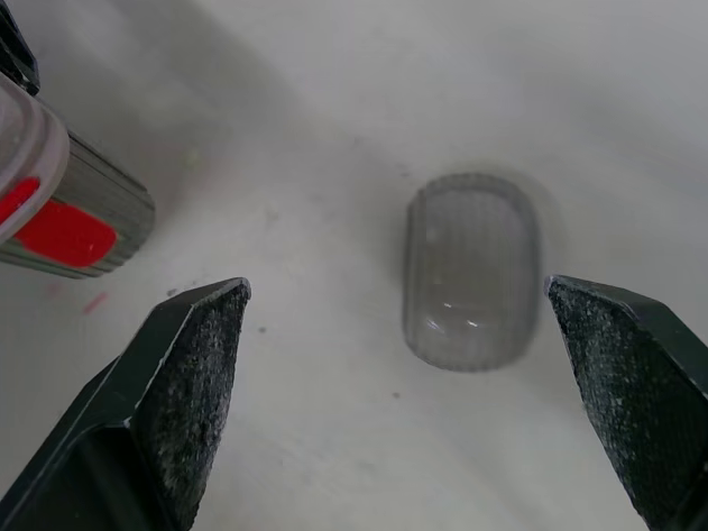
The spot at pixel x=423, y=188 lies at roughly 0.17 m from the camera.
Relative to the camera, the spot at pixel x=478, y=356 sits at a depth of 0.16 m.
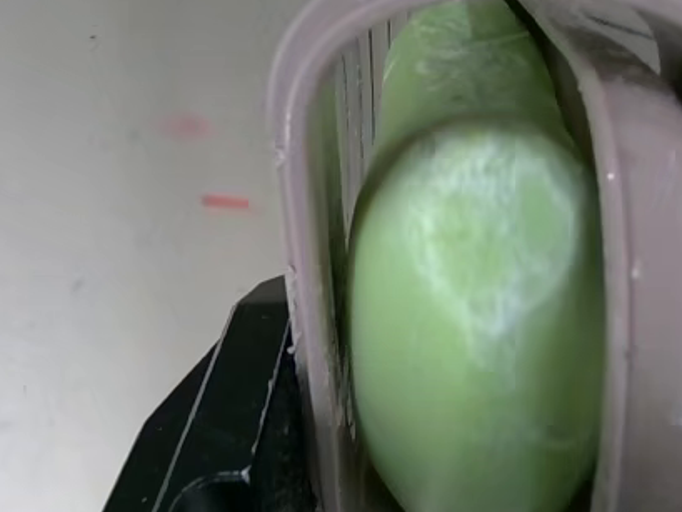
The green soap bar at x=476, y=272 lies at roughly 0.05 m from the camera.
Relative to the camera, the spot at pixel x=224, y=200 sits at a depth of 0.16 m.
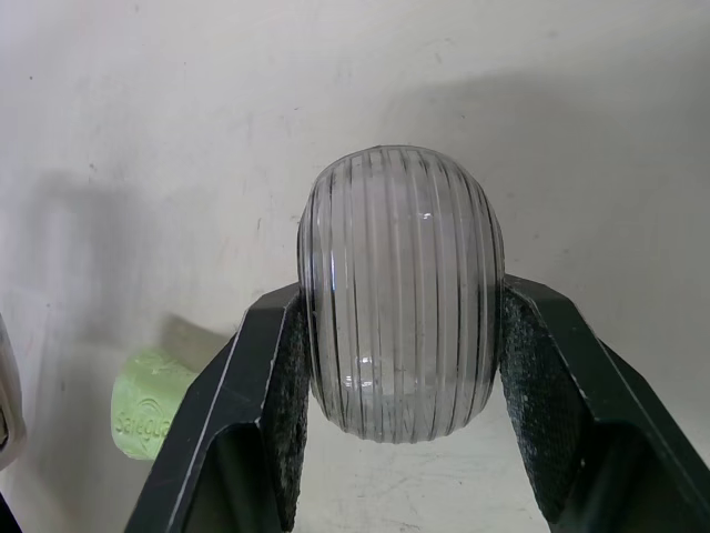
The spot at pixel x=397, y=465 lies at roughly 0.13 m from the camera.
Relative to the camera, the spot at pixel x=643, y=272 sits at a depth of 0.09 m.
